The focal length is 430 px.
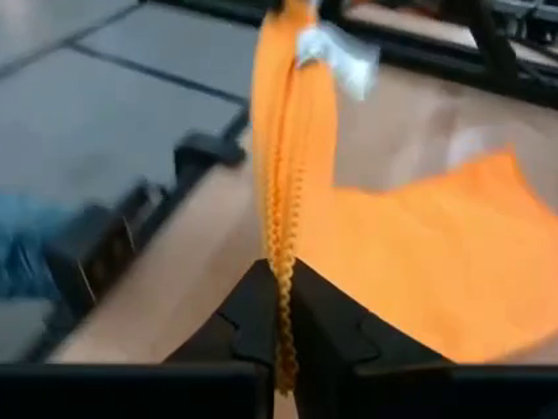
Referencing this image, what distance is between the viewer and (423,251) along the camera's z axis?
1.059 feet

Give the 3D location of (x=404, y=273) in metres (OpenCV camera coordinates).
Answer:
(0.086, 0.044, 0.306)

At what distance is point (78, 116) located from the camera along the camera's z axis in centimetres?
170.6

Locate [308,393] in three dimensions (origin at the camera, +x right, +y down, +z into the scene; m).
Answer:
(0.005, 0.034, 0.080)

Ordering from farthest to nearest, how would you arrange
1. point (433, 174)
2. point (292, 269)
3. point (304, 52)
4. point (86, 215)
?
point (433, 174)
point (86, 215)
point (304, 52)
point (292, 269)

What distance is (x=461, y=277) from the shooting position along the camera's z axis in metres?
0.311

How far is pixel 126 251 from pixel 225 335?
21.9cm

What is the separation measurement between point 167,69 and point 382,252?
1.987 m

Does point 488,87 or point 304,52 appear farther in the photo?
point 488,87

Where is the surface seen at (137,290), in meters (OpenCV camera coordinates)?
(-0.093, 0.053, 0.272)

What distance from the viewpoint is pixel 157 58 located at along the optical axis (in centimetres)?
212.0

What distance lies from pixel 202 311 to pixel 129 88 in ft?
6.066

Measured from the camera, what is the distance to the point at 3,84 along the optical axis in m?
1.806

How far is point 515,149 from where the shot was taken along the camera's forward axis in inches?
17.52

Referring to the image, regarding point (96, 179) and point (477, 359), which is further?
point (96, 179)

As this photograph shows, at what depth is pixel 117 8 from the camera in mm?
2525

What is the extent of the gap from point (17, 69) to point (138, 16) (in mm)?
854

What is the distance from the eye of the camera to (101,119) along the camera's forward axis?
1.708m

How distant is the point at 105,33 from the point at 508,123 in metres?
2.328

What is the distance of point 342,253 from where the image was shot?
1.017 feet

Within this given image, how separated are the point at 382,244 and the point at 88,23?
256.5cm

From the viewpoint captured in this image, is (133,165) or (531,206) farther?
(133,165)

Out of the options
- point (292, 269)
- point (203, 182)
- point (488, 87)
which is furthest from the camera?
point (488, 87)
